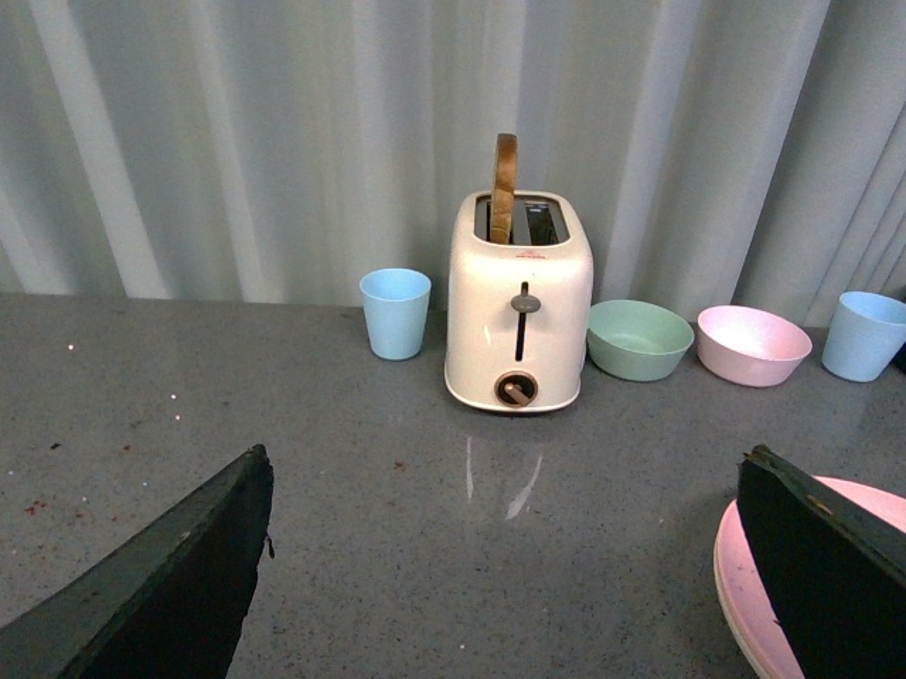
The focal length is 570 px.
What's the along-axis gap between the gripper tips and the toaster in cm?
36.0 cm more.
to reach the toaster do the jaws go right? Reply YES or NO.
YES
